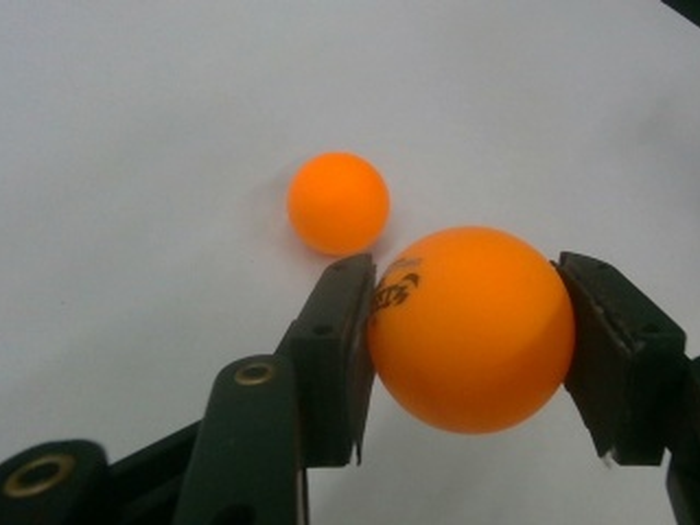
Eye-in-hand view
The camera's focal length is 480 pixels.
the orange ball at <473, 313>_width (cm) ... 3
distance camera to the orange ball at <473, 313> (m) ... 0.07
